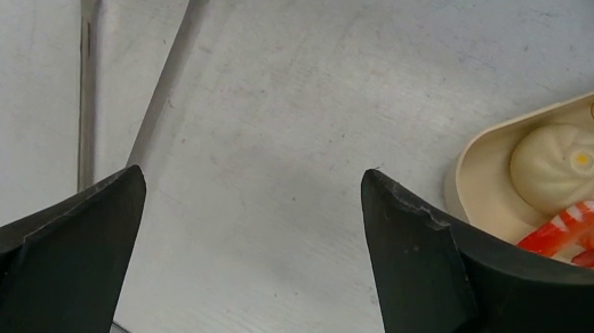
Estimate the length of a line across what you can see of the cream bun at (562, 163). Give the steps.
Real size ~ 4.9 cm
Edge pixels: (551, 124), (573, 203)
Size in pixels = sqrt((573 - 551)**2 + (203 - 124)**2) = 82 px
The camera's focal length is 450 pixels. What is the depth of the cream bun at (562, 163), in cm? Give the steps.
Depth = focal length * real size / size in pixels = 450 * 4.9 / 82 = 26.9 cm
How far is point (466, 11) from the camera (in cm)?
34.5
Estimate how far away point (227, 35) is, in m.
0.367
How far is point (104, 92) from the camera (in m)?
0.367
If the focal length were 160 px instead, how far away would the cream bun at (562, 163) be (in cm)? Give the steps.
Depth = focal length * real size / size in pixels = 160 * 4.9 / 82 = 9.6 cm
